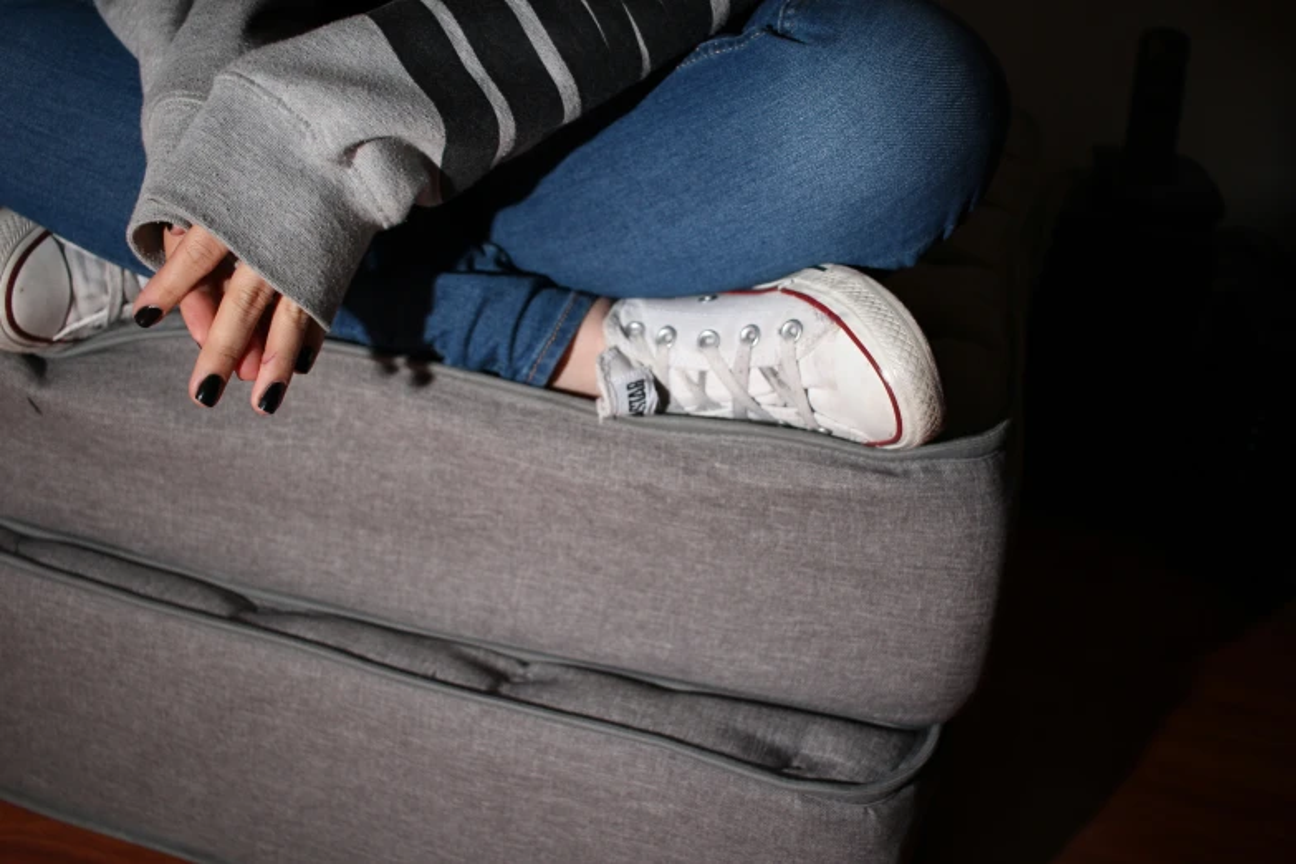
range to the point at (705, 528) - 784 millimetres.
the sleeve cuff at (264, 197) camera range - 683 millimetres.
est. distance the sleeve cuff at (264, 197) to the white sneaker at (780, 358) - 275 millimetres.
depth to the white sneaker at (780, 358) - 784 millimetres.
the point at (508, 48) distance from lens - 730 millimetres.
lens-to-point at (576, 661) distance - 834 millimetres.
